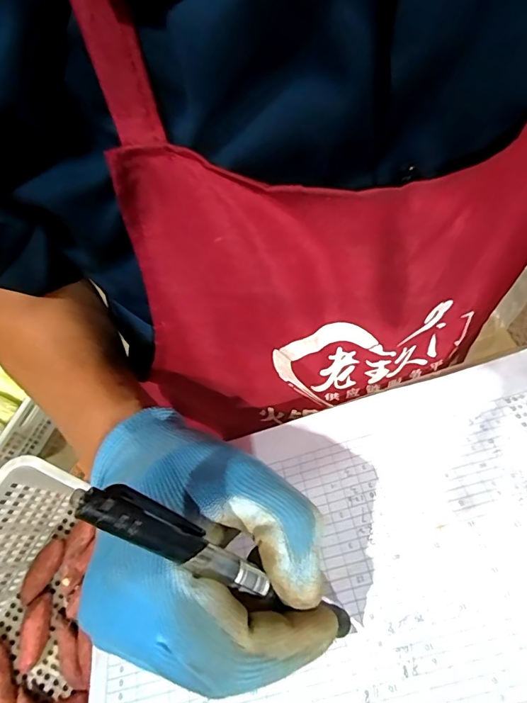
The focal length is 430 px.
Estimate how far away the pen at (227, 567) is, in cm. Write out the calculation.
Opposite edges: (75, 490), (351, 622)
Actual size parallel to the image plane ≈ 11.7 cm
Apparent size = √((351 − 75)² + (622 − 490)²) = 306 px
Depth = focal length × actual size ÷ apparent size = 430 × 11.7 ÷ 306 = 16.4 cm
